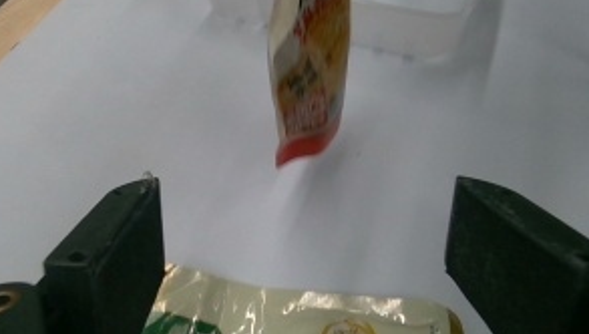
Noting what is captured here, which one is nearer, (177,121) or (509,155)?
(509,155)

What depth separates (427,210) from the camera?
11.16 inches

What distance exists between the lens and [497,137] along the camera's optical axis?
312 millimetres

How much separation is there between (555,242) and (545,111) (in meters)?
0.285

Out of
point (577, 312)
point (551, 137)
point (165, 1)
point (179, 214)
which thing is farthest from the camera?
point (165, 1)

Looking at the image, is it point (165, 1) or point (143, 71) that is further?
point (165, 1)

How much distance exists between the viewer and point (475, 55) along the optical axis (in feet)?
1.168

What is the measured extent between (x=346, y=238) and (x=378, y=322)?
56 mm

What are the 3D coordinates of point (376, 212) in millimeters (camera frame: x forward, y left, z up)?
(283, -52, -29)

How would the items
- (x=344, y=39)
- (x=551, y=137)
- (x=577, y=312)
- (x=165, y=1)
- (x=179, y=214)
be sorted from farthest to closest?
(x=165, y=1) > (x=551, y=137) > (x=179, y=214) > (x=344, y=39) > (x=577, y=312)

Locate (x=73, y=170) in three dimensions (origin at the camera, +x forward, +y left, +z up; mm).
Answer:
(309, 163, -2)

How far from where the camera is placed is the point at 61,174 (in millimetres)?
307

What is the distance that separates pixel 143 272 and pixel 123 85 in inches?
11.90

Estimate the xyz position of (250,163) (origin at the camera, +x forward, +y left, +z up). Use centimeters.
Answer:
(30.7, 3.2, 0.2)

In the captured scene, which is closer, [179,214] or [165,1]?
[179,214]

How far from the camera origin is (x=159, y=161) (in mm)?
310

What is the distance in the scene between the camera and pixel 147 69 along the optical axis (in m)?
0.362

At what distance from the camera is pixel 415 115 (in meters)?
0.325

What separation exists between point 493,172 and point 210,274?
19.6 cm

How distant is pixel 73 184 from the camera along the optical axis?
30.2cm

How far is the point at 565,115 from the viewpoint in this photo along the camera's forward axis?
0.321 m

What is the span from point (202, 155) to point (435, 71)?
19.0 cm

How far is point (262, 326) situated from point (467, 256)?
6.75 inches
